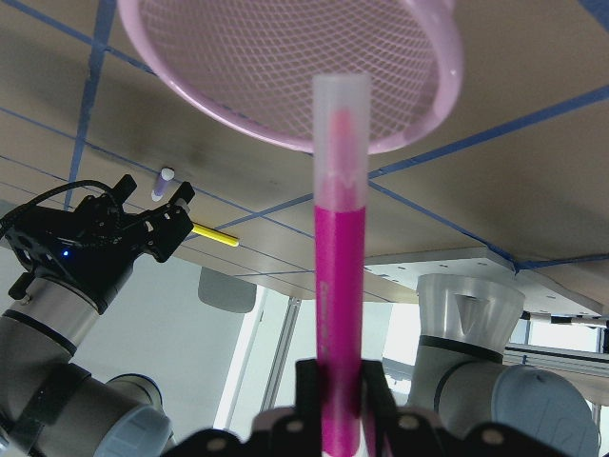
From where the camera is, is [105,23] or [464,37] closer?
[464,37]

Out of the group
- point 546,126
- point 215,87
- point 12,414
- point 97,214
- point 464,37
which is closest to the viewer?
point 215,87

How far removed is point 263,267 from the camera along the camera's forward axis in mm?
1054

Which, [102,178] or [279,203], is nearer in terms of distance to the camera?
[279,203]

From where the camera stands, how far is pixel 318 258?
0.428 feet

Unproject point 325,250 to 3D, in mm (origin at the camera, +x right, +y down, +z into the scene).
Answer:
(5, 7, 126)

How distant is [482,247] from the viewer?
50.9 cm

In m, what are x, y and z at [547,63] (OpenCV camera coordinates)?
(0.119, -0.081, 0.219)

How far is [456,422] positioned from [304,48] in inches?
18.19

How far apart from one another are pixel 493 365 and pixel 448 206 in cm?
23.5

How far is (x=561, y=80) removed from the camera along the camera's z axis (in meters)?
0.228

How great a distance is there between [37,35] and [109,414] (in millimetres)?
308

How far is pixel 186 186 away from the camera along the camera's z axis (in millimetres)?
522

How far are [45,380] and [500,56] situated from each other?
0.425 meters

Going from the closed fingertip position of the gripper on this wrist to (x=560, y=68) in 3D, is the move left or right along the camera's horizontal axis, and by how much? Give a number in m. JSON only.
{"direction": "right", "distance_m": 0.115}

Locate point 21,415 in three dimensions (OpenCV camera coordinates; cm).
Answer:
(-23.9, 15.8, 36.2)

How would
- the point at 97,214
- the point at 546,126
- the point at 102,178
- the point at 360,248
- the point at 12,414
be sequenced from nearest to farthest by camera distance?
1. the point at 360,248
2. the point at 546,126
3. the point at 12,414
4. the point at 97,214
5. the point at 102,178

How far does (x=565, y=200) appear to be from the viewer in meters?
0.352

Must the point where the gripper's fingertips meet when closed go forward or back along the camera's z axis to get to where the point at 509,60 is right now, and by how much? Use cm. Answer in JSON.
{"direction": "forward", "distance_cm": 6.5}

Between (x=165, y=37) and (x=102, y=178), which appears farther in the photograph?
(x=102, y=178)

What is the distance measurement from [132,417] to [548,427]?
39.0 cm

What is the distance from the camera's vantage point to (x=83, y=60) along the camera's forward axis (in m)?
0.334

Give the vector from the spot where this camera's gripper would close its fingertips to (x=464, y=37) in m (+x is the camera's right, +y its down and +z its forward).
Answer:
(0.066, -0.153, 0.058)

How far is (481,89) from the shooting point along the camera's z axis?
25.2 cm

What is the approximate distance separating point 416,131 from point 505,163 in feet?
0.744

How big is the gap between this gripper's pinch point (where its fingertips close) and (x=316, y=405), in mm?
35

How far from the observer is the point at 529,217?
0.399 metres
